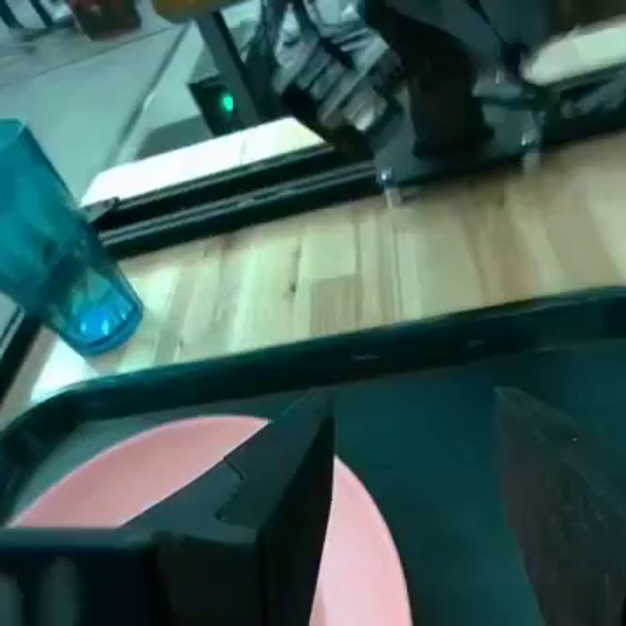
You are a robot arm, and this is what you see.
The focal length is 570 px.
The salmon-pink plate at (131, 477) to the right of the gripper?
A: Yes
B: No
B

Would the gripper fingertips overshoot the salmon-pink plate at (131, 477) given a forward move of 71mm?
A: No
B: Yes
A

